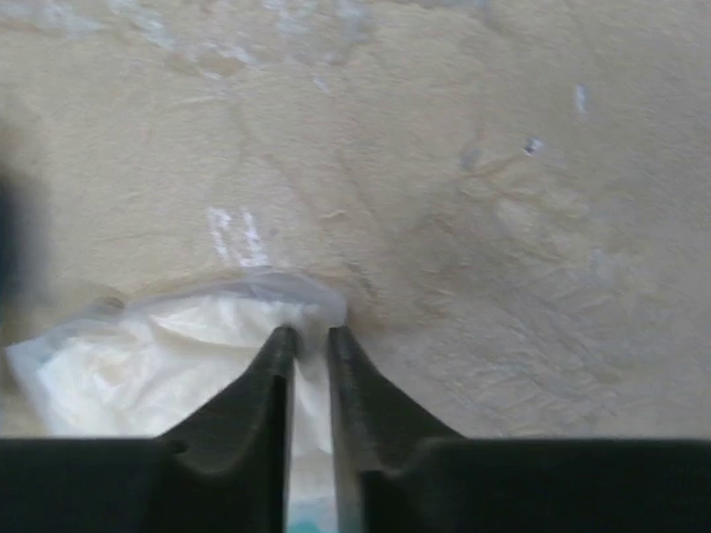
The range from the camera to pixel [267, 99] is 12.9 cm.
Out of pixel [407, 344] and pixel [399, 87], closest to the camera is pixel [399, 87].
The range from the camera to pixel [677, 153] is 12.9 cm.
In this image, the depth of pixel [262, 391] is roughly 9.6 cm.
Between pixel [399, 87] and pixel [262, 391], the distance is 7.2 cm.
As the crow flies, pixel [697, 412] to pixel [267, 99] is 13.8 cm.
Pixel [649, 204] has a depth from the camera of 13.4 cm.
Measured in 3D, the distance from pixel [649, 204] to pixel [677, 153] is 1.2 cm.
